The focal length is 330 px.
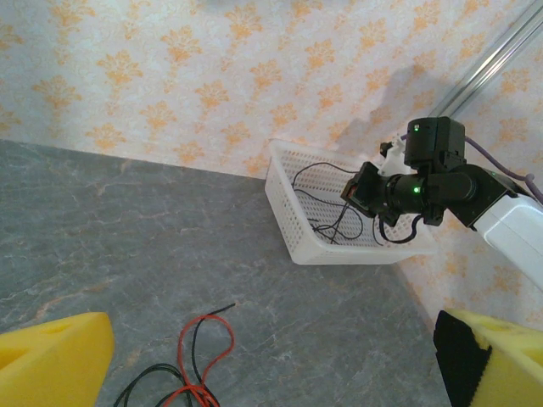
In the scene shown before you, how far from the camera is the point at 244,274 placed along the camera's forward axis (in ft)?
1.76

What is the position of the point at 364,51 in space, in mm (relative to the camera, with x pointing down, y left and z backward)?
(-263, -167, -570)

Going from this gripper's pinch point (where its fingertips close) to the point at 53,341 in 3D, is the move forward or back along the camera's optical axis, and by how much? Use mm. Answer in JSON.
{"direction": "back", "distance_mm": 20}

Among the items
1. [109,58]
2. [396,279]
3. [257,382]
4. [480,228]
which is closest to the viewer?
[480,228]

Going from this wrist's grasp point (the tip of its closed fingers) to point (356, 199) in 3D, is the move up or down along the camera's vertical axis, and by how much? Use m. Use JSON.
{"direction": "up", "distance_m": 0.042}

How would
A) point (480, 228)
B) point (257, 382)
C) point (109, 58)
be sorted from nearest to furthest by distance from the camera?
point (480, 228) → point (257, 382) → point (109, 58)

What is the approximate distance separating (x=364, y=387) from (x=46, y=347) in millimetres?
532

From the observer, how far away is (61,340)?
0.245ft

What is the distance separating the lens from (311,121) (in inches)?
25.96

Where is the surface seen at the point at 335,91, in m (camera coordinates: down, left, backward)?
(-0.210, -0.127, -0.619)

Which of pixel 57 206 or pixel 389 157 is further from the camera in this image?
pixel 389 157

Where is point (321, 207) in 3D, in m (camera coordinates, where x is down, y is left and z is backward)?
(0.007, -0.121, -0.753)

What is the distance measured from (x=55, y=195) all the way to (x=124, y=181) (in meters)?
0.10

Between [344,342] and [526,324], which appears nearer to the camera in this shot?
[344,342]

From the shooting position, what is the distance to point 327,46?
54.3 cm

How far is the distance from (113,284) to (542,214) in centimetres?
48.8

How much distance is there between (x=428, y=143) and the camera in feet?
1.41

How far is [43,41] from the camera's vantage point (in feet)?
1.37

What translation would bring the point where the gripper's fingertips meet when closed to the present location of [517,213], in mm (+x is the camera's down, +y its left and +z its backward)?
(-26, -251, -239)

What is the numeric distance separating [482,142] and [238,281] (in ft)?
1.83

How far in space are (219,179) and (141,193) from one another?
0.17 meters

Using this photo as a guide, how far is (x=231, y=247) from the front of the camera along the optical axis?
22.10 inches

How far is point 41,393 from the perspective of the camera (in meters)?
0.07

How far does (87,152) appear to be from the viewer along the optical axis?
552 millimetres

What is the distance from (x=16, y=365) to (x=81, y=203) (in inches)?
18.69

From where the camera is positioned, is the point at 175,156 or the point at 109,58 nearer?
the point at 109,58

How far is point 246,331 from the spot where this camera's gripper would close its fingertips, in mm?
405
